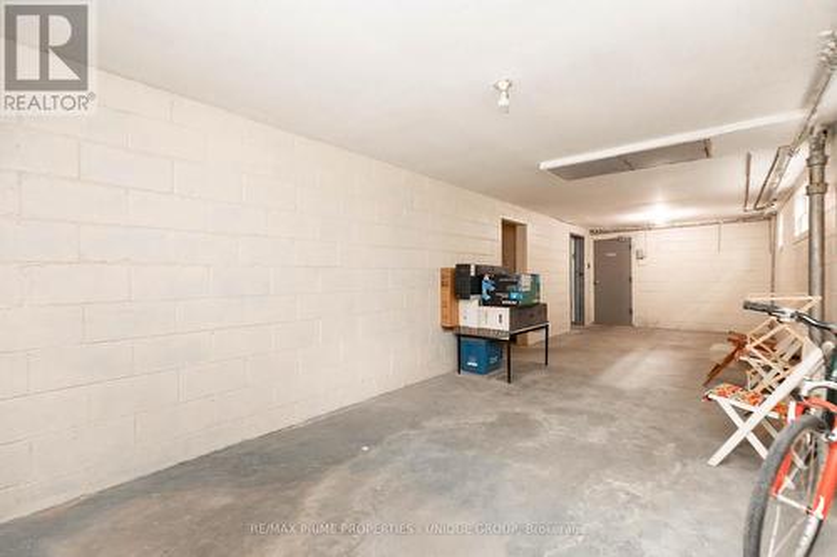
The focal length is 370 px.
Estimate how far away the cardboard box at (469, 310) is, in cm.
432.4
